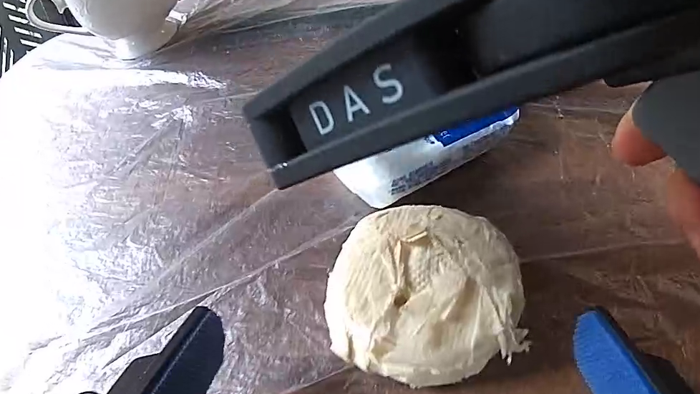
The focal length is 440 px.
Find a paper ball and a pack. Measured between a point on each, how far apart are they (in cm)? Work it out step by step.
Paper ball: at (426, 295), depth ~ 11.4 cm
Pack: at (437, 159), depth ~ 15.6 cm
Offset across the image ~ 4.0 cm
Depth offset = 15.6 - 11.4 = 4.2 cm
Total distance = sqrt(offset across the image**2 + depth offset**2) = sqrt(4.0**2 + 4.2**2) = 5.8 cm
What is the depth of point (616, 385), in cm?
8.6
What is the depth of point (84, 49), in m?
0.260
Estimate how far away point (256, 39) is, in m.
0.241
